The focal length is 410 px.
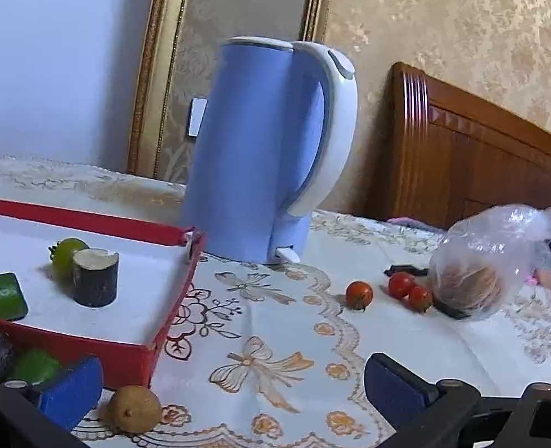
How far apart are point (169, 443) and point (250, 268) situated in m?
0.245

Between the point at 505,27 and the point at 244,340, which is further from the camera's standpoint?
the point at 505,27

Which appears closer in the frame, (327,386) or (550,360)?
(327,386)

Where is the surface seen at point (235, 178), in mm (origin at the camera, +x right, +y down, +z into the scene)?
(-39, -45, 411)

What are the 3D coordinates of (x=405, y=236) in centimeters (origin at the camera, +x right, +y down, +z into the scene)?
(21.8, 1.8, 67.5)

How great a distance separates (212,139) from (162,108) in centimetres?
53.2

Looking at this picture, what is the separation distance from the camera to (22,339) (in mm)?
188

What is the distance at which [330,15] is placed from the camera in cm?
97.8

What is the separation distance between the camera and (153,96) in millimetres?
870

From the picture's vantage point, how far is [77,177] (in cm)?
60.8

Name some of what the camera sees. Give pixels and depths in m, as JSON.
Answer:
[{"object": "blue kettle", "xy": [261, 155], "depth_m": 0.405}, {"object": "brown kiwi", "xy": [134, 408], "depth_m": 0.176}, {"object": "red tray", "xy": [127, 361], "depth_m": 0.201}, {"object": "plastic bag", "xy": [483, 261], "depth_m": 0.365}]

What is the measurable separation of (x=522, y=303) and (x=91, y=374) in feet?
1.816

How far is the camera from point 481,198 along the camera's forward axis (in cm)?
114.3

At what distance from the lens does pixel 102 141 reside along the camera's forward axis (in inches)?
37.97

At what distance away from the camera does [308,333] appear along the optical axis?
317 mm

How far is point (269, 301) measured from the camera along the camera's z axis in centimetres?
35.2

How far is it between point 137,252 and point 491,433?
1.135ft

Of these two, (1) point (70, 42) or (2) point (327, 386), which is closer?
(2) point (327, 386)
